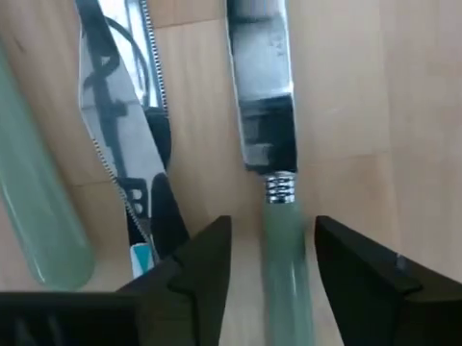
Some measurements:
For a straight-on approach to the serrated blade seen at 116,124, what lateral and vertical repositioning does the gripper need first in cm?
Correction is 4.9 centimetres left and 3.6 centimetres up.
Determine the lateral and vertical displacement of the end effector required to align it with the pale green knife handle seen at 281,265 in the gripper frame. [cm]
Move 0.3 centimetres right and 1.1 centimetres down to align with the pale green knife handle seen at 281,265.
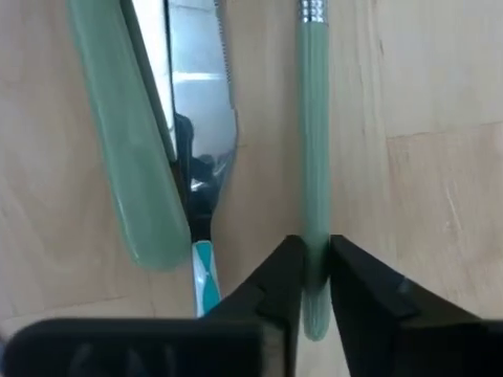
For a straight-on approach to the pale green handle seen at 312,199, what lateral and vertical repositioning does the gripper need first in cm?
Correction is 0.1 centimetres left and 1.8 centimetres up.
